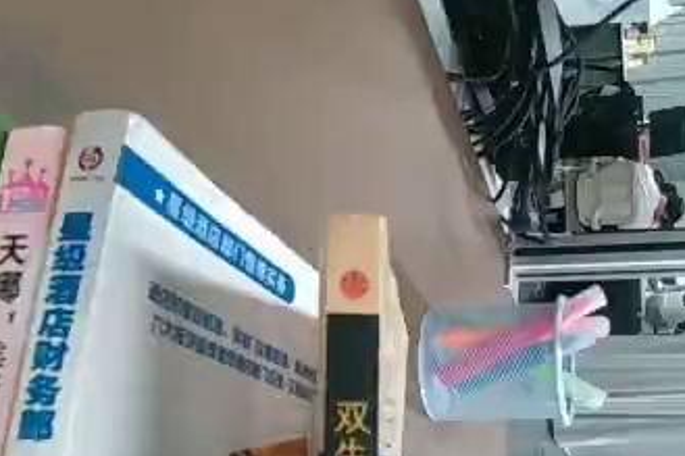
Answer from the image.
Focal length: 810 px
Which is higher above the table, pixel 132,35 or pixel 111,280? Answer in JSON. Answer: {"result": "pixel 111,280"}
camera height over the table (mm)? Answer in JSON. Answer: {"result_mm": 159}
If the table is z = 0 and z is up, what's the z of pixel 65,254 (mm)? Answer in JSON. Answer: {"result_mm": 38}
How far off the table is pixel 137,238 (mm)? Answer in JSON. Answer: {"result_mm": 47}
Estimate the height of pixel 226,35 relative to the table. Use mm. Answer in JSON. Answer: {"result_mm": 0}
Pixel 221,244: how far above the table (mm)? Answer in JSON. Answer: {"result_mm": 46}
